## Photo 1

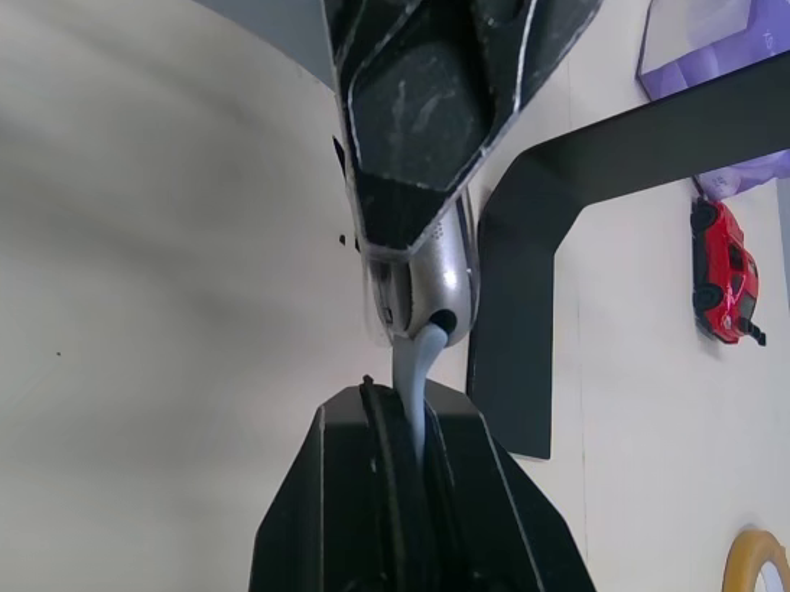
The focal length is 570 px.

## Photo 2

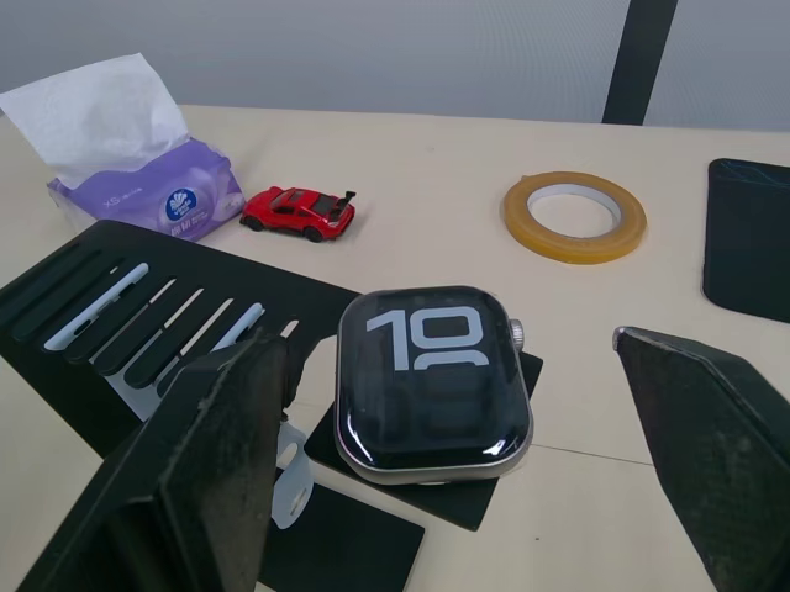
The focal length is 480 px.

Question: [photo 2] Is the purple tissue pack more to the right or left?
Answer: Left.

